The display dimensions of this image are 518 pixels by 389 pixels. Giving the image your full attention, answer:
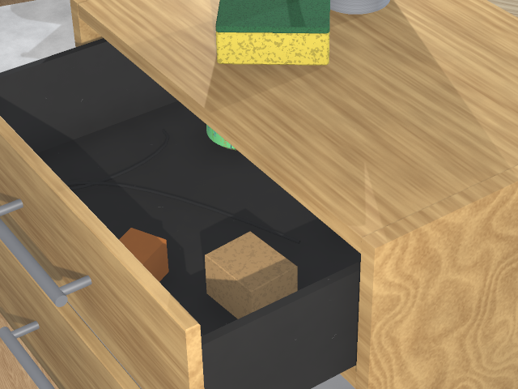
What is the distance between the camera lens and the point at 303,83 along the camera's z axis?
107.6 cm

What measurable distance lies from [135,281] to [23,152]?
0.628 ft

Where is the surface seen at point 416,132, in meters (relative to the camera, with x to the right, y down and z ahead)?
(0.128, -0.050, 1.013)

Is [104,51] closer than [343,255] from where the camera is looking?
No

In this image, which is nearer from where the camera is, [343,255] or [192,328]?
[192,328]

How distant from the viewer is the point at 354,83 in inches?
42.34

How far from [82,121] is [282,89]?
0.27 meters

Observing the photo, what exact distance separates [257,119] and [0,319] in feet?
5.54

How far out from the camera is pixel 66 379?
1.14 metres

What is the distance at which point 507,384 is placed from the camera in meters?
1.11

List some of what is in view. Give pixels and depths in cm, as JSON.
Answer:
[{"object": "box", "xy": [248, 275], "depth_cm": 101.7}]

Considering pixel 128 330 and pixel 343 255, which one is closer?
pixel 128 330

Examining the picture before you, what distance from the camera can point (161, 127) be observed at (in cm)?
127.3

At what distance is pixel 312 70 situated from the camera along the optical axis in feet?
3.58

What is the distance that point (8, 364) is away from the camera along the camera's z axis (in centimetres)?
249.3

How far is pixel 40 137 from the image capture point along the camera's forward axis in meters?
1.23

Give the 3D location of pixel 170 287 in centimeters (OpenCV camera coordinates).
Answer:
(-7.7, 8.0, 107.4)

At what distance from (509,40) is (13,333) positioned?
1.727 ft
